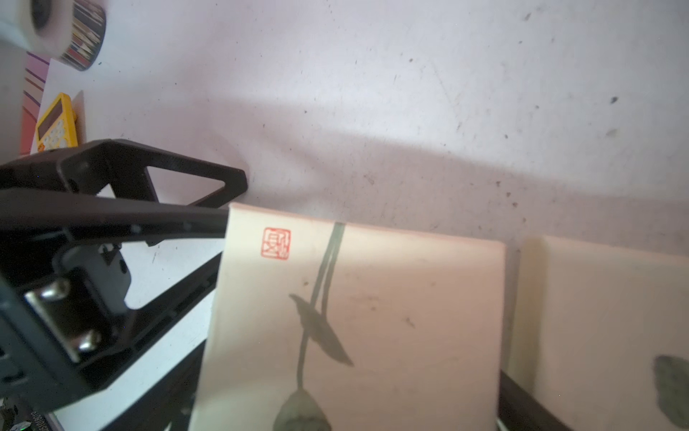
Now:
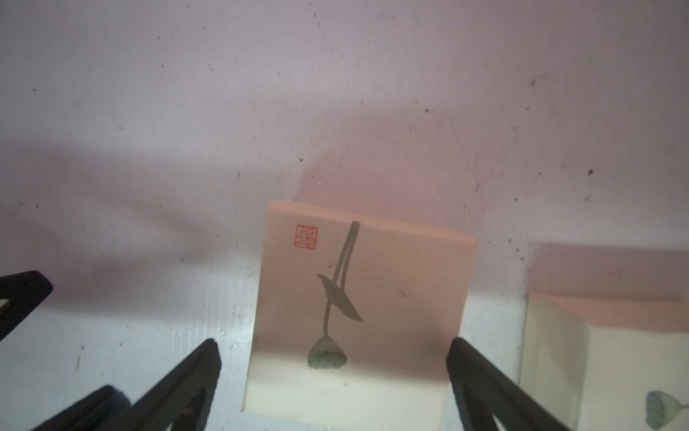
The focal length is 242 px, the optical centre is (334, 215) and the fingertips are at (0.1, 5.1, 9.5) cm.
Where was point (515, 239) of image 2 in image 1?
[505, 181]
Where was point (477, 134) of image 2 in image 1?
[461, 74]
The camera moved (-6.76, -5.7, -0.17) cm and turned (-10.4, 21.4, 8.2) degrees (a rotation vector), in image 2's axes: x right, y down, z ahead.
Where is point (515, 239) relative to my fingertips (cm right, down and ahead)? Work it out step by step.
Match in image 1: (505, 181)
Lens distortion: small
With the camera's turn undone = (505, 181) rotated by (10.4, -21.4, -8.2) degrees = (390, 128)
Shift in x = 390 − 515 = -125 px
Pixels from centre = 390 − 334 = 56 px
Depth = (focal length × move right − pixels from centre × move ahead) / shift = (242 × (-6.76) − 56 × (-0.17)) / (-125) = (-1635.92 − (-9.52)) / (-125) = -1626.4 / (-125) = 13.0 cm
Right of the camera = (x − centre x) × depth / focal length = (515 − 334) × 13.0 / 242 = 9.7 cm
Down from the camera = (y − centre y) × depth / focal length = (239 − 215) × 13.0 / 242 = 1.3 cm
From the fingertips = (right, down, depth) − fingertips = (9.7, 1.3, 13.0) − (0.1, 5.1, 9.5) = (9.6, -3.8, 3.5) cm
Between the fingers? no
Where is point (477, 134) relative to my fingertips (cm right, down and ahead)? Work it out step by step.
Match in image 1: (461, 74)
Lens distortion: small
With the camera's turn undone = (461, 74) rotated by (10.4, -21.4, -8.2) degrees = (346, 16)
Shift in x = 346 − 477 = -131 px
Pixels from centre = 346 − 334 = 12 px
Depth = (focal length × move right − pixels from centre × move ahead) / shift = (242 × (-6.76) − 12 × (-0.17)) / (-131) = (-1635.92 − (-2.04)) / (-131) = -1633.88 / (-131) = 12.5 cm
Right of the camera ≈ 7.4 cm
Down from the camera ≈ -3.9 cm
From the fingertips = (right, down, depth) − fingertips = (7.4, -3.9, 12.5) − (0.1, 5.1, 9.5) = (7.3, -9.0, 3.0) cm
Between the fingers? no
